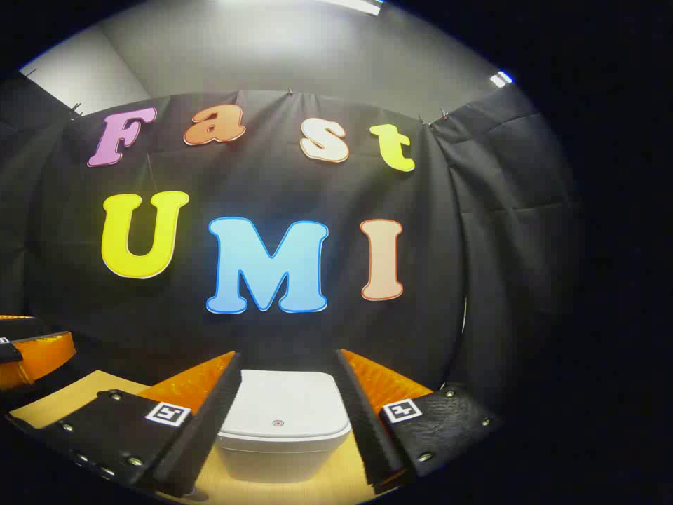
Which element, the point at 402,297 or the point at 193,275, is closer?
the point at 193,275

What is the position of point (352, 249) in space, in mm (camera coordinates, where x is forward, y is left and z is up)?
(721, -54, 11)

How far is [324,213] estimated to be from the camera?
68.9 cm

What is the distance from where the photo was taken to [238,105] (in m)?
0.61

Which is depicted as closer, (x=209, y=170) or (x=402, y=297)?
(x=209, y=170)

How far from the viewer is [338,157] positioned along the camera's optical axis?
2.390ft

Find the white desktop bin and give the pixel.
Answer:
[282,414]

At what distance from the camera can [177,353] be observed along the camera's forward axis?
1.503ft

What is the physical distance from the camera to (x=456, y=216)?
0.86 m

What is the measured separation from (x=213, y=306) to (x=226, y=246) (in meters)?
0.19

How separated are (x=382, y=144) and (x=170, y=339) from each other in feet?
3.53

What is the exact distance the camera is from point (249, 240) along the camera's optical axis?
579mm

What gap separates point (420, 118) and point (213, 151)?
1028mm

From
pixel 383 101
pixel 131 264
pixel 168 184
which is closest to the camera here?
pixel 131 264

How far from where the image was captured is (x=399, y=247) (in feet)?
2.59

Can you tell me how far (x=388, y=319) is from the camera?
750mm

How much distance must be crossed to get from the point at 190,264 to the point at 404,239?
712mm

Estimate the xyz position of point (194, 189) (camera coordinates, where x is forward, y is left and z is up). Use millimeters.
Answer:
(531, 400, 217)
